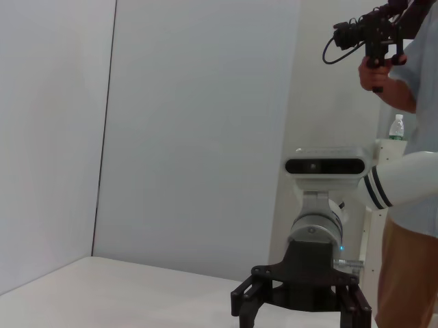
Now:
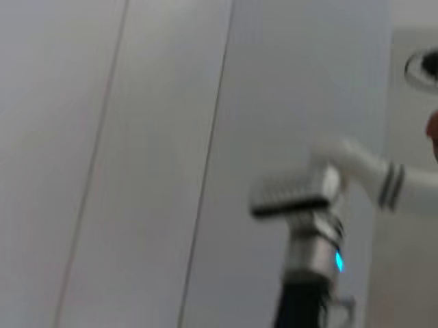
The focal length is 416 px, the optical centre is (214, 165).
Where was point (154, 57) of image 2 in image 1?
out of view
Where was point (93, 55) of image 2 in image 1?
out of view
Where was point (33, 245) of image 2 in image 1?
out of view
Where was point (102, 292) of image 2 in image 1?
[0, 197]
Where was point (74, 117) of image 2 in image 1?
out of view
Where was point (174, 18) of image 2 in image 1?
out of view
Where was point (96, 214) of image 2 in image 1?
out of view
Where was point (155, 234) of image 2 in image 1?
[56, 132]
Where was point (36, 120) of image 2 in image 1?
out of view
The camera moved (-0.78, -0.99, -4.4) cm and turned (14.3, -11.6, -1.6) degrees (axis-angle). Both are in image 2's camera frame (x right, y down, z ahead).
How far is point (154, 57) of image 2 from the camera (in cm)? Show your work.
Match in image 1: out of view, so can't triangulate
Estimated depth ~ 77.1 cm
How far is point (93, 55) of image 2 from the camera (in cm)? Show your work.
Match in image 1: out of view, so can't triangulate
Estimated depth ~ 62.3 cm
